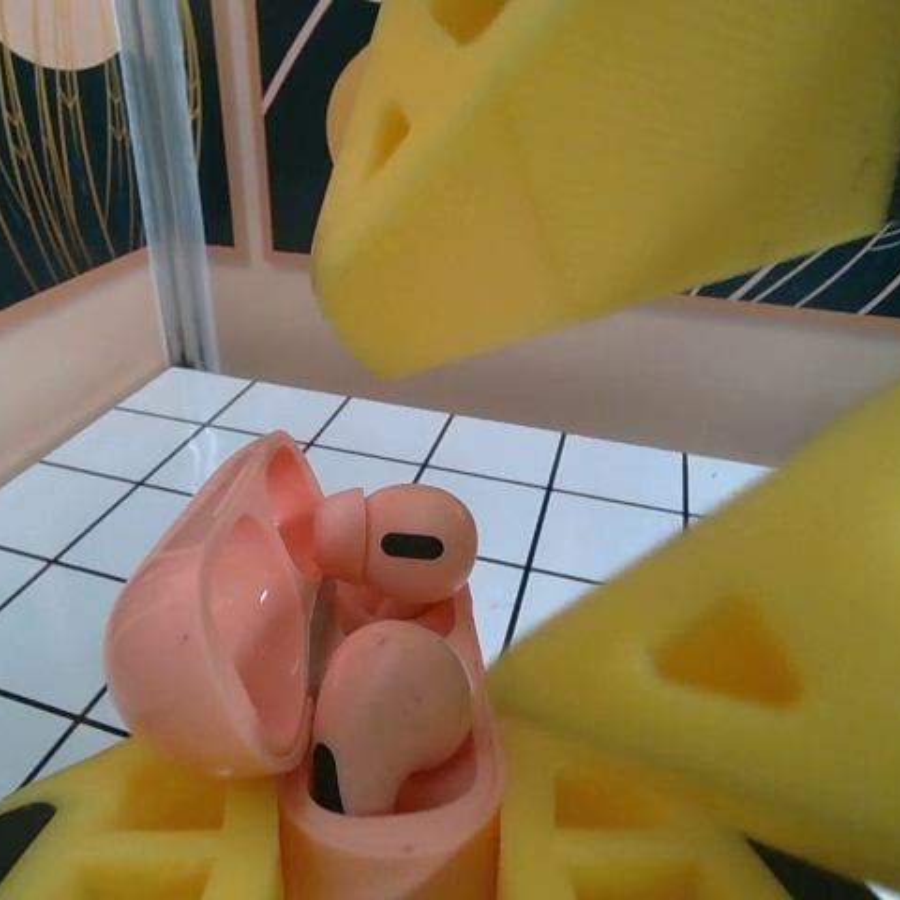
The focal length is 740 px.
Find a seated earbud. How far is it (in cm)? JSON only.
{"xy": [394, 698], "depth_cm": 7.6}
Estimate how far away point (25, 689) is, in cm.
40.2
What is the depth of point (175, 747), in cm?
6.8
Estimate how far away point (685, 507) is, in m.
0.550
